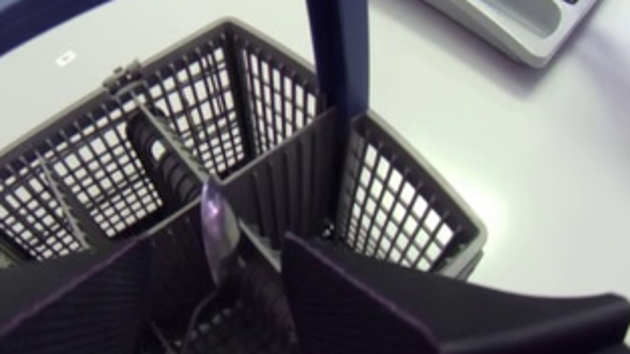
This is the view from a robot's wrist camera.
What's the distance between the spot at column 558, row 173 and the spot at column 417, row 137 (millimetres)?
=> about 109 millimetres
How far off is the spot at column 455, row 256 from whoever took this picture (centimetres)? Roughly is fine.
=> about 15 centimetres
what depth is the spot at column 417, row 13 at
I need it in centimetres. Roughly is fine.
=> about 38 centimetres
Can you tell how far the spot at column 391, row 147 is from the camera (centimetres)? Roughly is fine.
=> about 17 centimetres
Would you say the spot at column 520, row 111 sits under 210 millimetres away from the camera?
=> no
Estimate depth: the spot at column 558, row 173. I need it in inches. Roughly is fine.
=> about 12 inches
